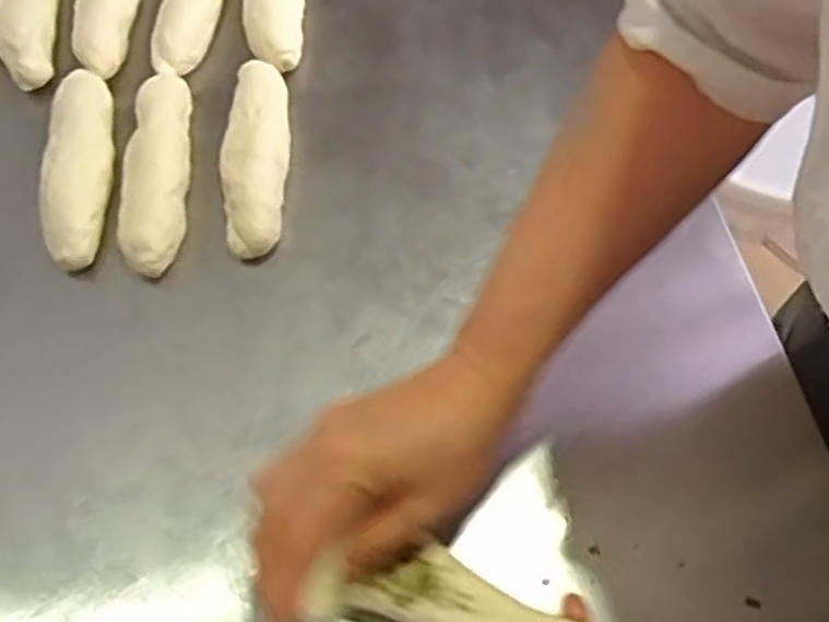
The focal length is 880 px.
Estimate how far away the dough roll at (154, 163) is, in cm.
58.6
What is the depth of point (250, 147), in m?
0.57
